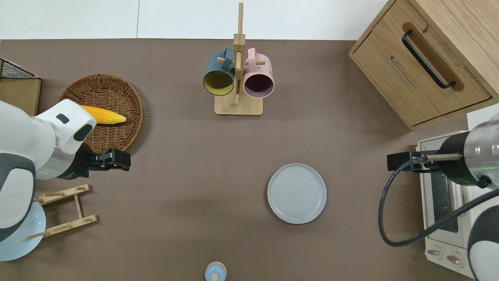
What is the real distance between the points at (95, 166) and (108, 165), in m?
0.025
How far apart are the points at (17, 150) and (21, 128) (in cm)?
2.7
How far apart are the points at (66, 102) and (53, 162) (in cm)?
10.2
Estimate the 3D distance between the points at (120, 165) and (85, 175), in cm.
10.5
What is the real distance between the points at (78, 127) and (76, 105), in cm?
4.2
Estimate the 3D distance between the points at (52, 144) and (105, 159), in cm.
12.4
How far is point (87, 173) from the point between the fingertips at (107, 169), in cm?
4.3
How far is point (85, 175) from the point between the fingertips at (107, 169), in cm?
4.5
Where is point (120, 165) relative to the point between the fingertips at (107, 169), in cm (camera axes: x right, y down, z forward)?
5.2, -1.4, -4.8
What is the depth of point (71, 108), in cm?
42.7
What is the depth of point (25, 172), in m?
0.330
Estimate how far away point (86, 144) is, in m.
0.481
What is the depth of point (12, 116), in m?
0.325
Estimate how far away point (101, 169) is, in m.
0.526
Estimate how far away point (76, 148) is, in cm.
42.6
